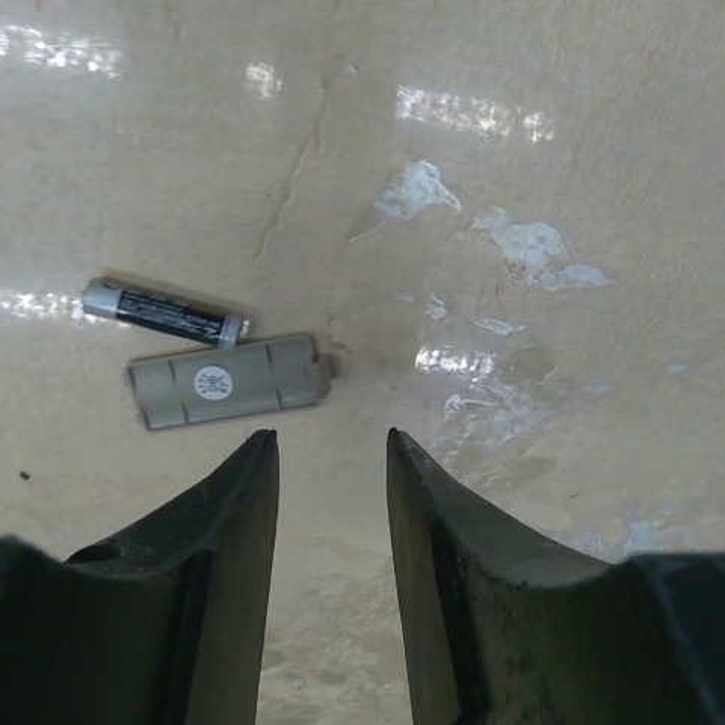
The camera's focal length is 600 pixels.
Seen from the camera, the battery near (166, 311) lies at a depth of 16 centimetres.
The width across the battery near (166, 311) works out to 1 centimetre.
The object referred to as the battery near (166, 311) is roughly 5 centimetres long.
